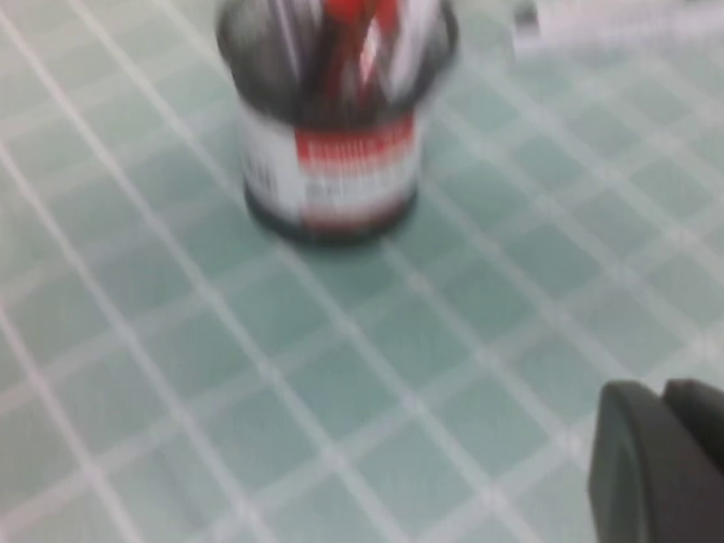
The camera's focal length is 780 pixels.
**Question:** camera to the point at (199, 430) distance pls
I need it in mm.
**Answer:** Maybe 303 mm.

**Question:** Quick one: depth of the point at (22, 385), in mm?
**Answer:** 311 mm.

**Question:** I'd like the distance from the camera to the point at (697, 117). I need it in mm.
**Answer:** It's roughly 407 mm from the lens.

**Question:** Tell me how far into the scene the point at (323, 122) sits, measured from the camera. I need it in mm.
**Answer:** 290 mm from the camera.

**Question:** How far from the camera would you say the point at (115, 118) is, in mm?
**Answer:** Somewhere near 390 mm.

